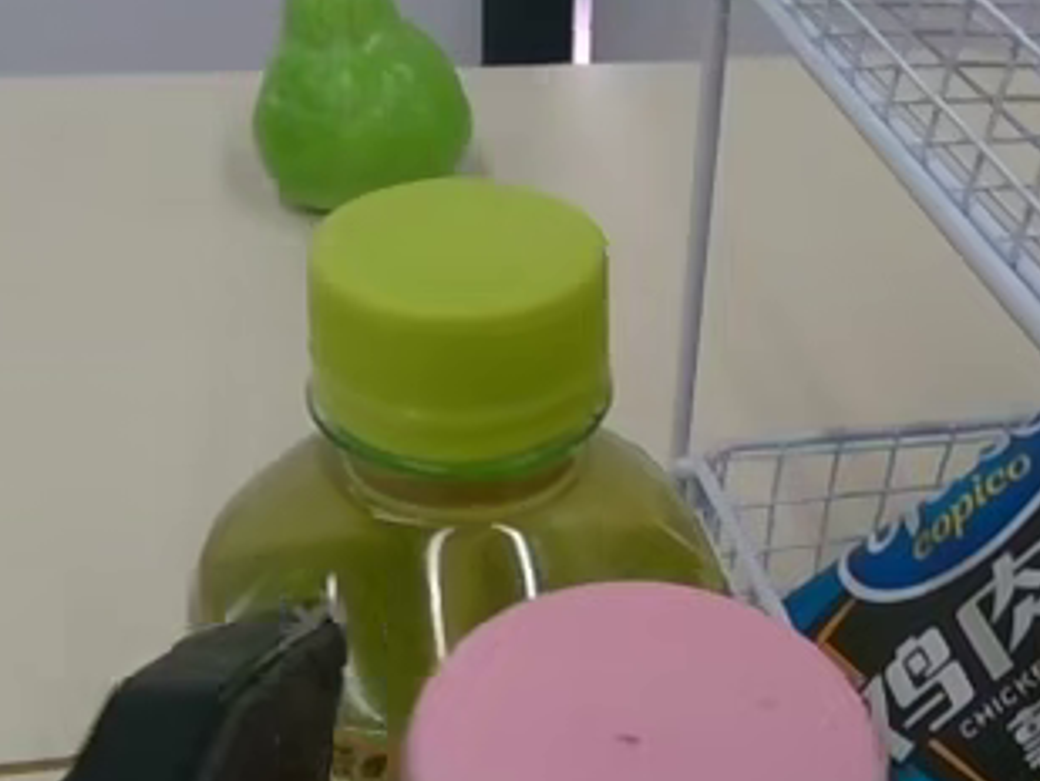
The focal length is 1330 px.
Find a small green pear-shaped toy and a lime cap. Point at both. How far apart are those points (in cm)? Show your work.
Small green pear-shaped toy: pixel (358, 112), depth ~ 43.0 cm
Lime cap: pixel (456, 287), depth ~ 12.4 cm
Gap across the image ~ 12.9 cm
Depth gap = 43.0 - 12.4 = 30.6 cm
Total distance = sqrt(gap across the image**2 + depth gap**2) = sqrt(12.9**2 + 30.6**2) = 33.2 cm
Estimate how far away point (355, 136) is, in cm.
43.1
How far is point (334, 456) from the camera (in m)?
0.145
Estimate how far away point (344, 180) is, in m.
0.437
